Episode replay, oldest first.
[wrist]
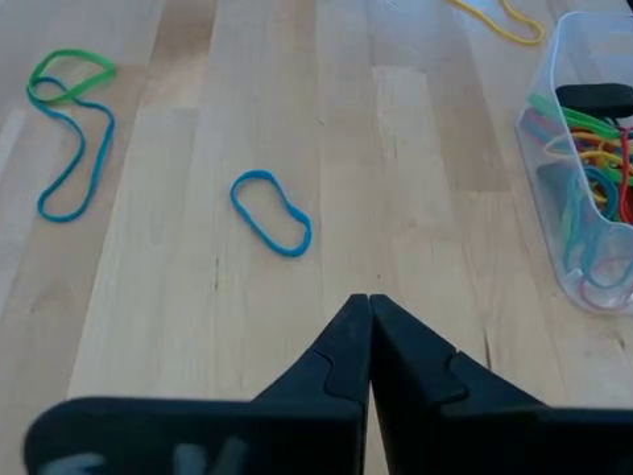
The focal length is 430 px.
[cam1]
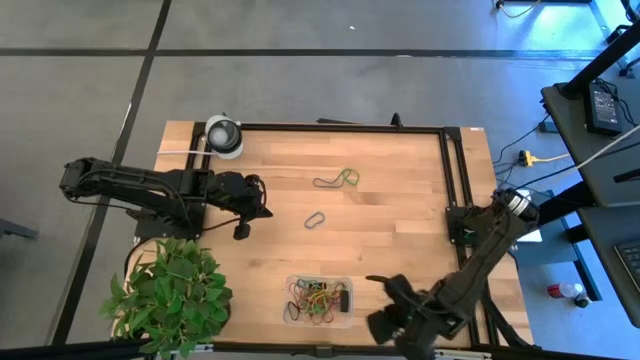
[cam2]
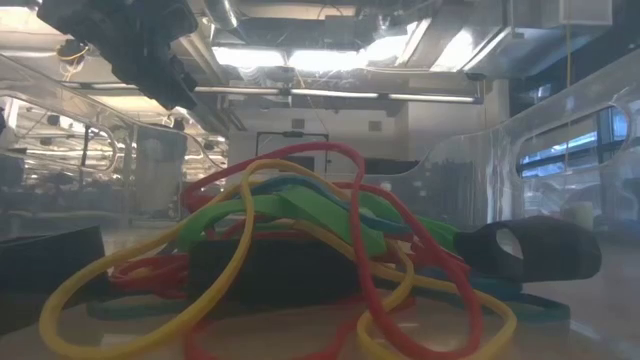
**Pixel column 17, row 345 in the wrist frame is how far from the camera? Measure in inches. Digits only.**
9.3

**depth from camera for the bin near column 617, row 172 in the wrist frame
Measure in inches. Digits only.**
11.0

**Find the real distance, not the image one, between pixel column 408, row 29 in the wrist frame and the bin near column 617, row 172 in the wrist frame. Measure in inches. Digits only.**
8.8

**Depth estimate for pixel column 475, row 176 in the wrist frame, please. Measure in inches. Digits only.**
12.5

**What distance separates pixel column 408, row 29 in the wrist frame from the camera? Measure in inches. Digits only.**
15.7

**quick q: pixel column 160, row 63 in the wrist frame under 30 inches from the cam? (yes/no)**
yes

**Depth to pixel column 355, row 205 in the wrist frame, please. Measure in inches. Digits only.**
11.7

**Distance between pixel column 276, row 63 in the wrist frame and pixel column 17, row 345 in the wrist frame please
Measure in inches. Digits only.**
10.9

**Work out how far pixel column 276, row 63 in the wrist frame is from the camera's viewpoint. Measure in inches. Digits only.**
14.3

